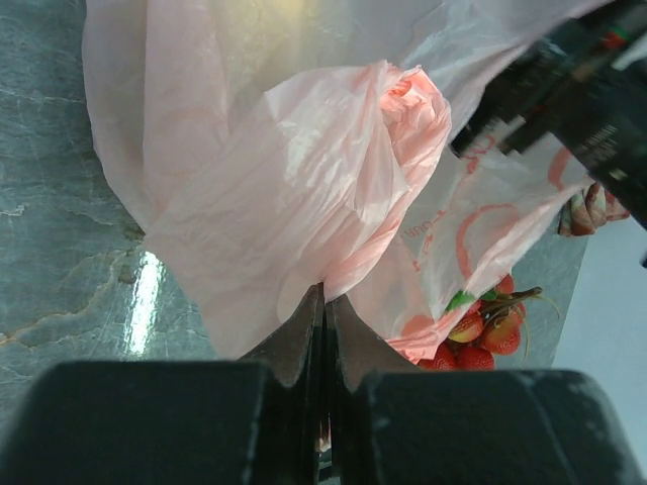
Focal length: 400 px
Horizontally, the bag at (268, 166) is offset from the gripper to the left.
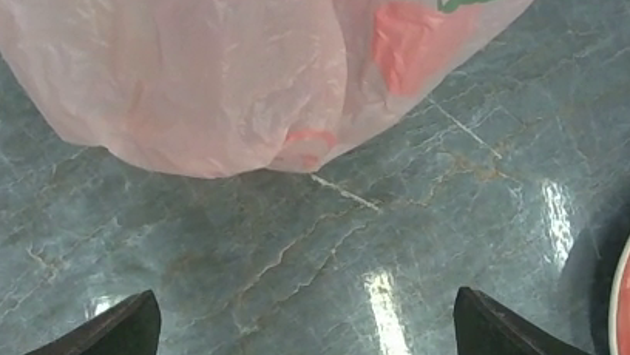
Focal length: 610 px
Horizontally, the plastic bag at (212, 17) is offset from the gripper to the left.
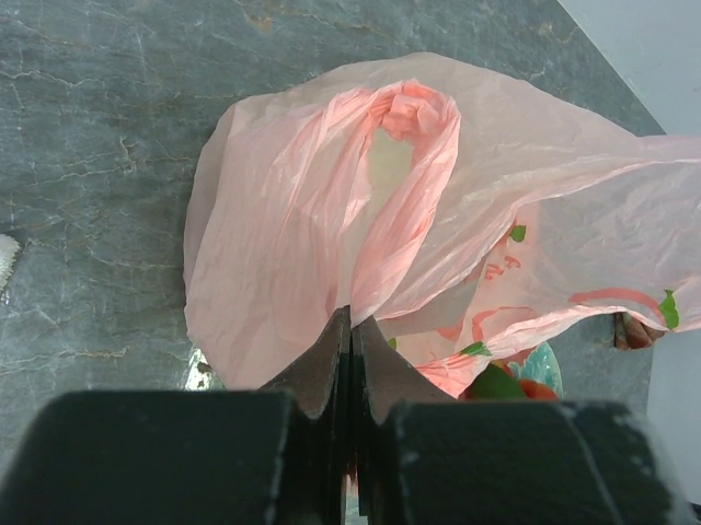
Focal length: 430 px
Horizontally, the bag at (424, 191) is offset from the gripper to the right.
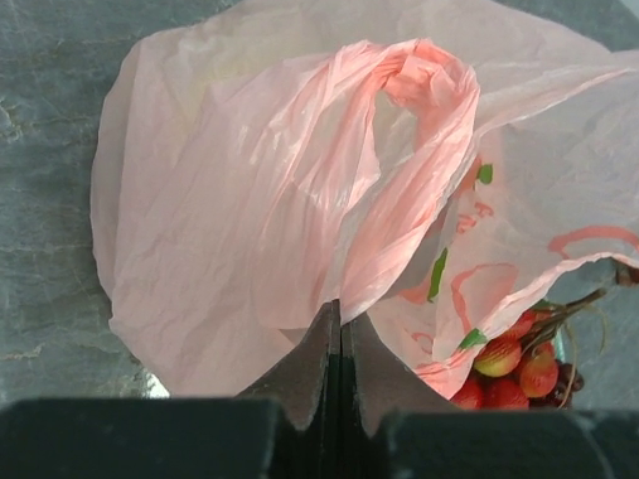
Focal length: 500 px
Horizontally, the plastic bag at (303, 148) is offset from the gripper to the left.
